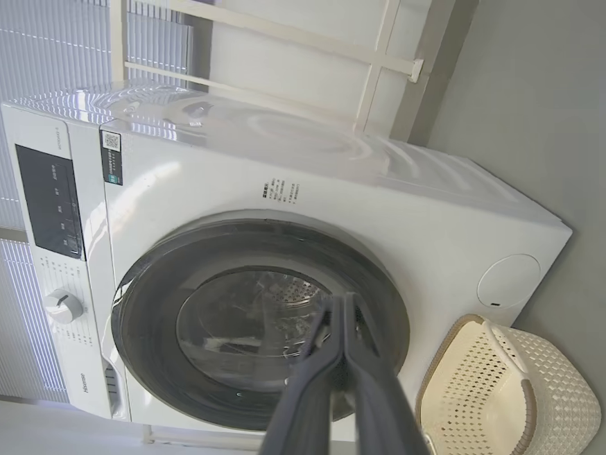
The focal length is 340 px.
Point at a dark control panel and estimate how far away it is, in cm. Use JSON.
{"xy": [49, 201], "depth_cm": 44.7}
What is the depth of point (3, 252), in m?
1.364
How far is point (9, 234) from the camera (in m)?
1.329
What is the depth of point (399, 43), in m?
1.087
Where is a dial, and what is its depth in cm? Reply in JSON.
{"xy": [62, 304], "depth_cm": 51.7}
